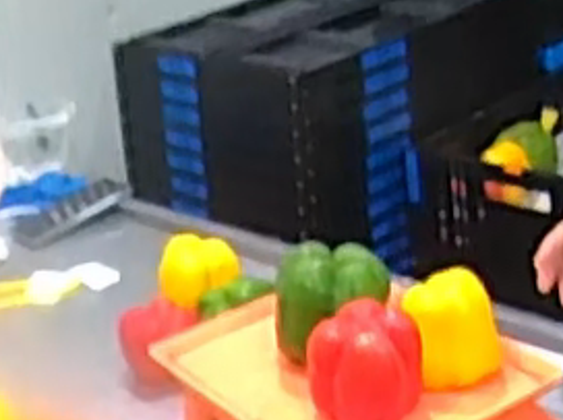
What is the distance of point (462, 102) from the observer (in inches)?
71.83

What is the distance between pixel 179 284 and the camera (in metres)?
1.331

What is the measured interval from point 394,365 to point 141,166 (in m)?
0.958

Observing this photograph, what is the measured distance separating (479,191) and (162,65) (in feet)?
1.553

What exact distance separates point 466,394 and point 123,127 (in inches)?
38.47

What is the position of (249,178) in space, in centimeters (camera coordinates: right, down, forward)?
(-4.6, -4.5, 182.9)

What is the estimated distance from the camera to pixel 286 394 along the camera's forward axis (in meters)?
1.045

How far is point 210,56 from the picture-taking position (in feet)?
5.912

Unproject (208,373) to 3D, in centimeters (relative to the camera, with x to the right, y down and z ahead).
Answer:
(-6.2, 13.8, 106.8)

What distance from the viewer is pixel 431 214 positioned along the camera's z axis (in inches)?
69.94

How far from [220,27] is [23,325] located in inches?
23.14

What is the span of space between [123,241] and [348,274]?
625mm

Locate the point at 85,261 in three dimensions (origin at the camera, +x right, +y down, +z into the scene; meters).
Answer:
(-0.243, 0.064, 1.582)

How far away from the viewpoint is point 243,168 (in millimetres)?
1833

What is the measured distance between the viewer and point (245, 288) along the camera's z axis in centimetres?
129.0

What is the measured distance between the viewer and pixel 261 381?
1.059 metres

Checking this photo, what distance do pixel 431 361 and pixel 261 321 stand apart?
169mm

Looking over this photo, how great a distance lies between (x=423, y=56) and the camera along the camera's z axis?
1761 mm
